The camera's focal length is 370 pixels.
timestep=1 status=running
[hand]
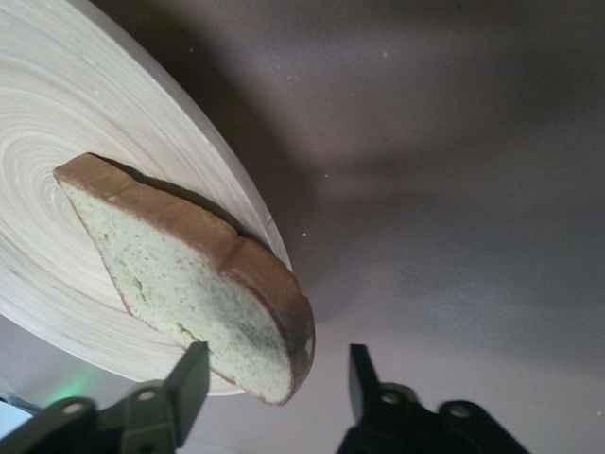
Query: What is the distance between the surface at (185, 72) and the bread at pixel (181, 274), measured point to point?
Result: About 88 mm
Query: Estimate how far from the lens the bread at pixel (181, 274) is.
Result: About 163 mm
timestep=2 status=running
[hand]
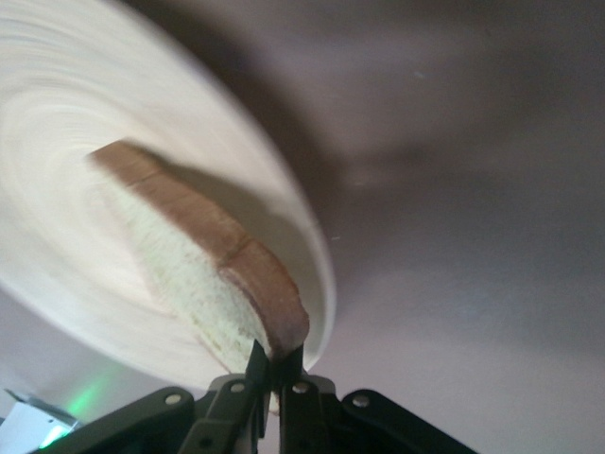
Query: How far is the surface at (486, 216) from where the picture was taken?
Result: About 170 mm
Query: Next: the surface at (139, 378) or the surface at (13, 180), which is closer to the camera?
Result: The surface at (13, 180)
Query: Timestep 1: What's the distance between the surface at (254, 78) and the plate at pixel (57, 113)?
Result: About 105 mm
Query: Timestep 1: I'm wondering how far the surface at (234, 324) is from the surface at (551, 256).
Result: About 141 mm
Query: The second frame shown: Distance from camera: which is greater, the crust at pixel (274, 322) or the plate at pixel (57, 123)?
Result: The plate
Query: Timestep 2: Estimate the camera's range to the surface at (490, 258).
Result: About 183 mm
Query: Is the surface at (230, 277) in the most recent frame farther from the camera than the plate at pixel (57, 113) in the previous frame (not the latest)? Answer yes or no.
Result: No
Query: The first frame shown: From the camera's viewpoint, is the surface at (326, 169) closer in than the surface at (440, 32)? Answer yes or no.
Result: No
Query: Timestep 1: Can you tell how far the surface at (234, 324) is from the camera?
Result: About 160 mm
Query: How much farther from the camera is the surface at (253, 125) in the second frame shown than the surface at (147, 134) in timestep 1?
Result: 25 mm
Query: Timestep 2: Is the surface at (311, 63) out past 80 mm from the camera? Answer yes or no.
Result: Yes
